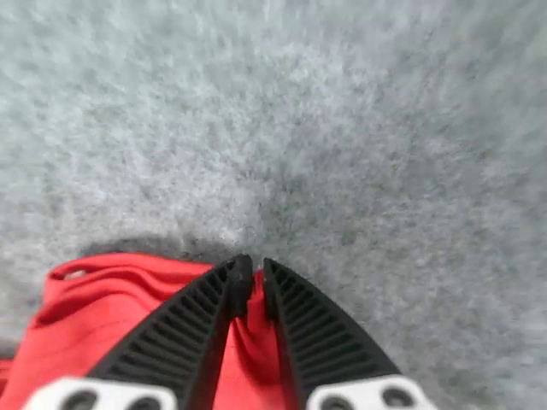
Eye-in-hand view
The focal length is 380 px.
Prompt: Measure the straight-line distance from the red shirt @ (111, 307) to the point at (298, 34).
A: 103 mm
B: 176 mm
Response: A

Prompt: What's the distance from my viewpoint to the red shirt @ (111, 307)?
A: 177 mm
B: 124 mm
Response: B

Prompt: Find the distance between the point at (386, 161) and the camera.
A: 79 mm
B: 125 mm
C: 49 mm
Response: B

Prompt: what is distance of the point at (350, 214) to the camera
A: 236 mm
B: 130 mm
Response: B

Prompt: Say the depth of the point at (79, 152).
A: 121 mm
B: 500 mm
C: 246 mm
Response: A

